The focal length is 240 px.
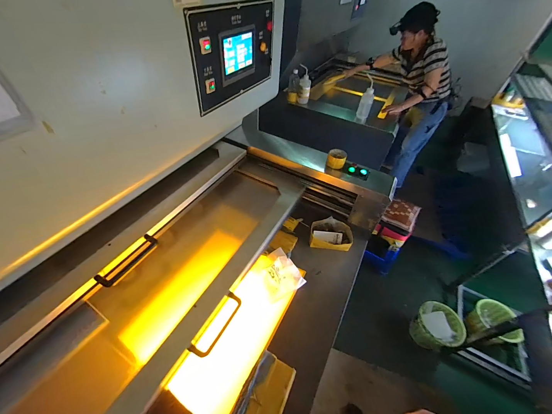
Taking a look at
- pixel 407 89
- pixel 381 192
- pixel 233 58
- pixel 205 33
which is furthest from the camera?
pixel 407 89

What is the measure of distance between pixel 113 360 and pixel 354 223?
1.03 metres

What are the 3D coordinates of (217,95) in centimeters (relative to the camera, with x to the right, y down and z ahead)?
(-17.9, -34.3, 72.6)

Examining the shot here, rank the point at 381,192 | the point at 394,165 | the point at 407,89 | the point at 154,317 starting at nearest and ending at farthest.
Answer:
the point at 154,317
the point at 381,192
the point at 407,89
the point at 394,165

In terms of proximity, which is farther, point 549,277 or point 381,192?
point 549,277

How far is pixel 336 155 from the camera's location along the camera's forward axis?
110.7 cm

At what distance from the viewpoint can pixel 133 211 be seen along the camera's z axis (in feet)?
2.82

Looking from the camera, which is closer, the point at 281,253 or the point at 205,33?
the point at 205,33

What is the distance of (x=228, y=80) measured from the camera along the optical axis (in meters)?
0.74

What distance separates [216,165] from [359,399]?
1.32 meters

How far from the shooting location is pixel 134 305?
2.759ft

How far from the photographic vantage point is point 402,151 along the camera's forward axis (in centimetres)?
209.2

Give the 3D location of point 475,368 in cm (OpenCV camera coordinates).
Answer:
(113.6, 91.8, 134.9)

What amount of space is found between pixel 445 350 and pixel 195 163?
178.9 cm

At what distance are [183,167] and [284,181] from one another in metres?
0.45

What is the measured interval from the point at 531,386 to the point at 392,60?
2.26 metres

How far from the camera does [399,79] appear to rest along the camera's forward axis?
2021 mm

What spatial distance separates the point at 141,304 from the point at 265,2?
112.2 cm

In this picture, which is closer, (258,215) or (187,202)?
(187,202)

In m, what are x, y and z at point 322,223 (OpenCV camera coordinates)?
(0.224, 0.080, 1.150)

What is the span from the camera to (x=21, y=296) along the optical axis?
0.63m

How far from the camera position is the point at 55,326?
641 mm

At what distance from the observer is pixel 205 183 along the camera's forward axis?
104.9 centimetres
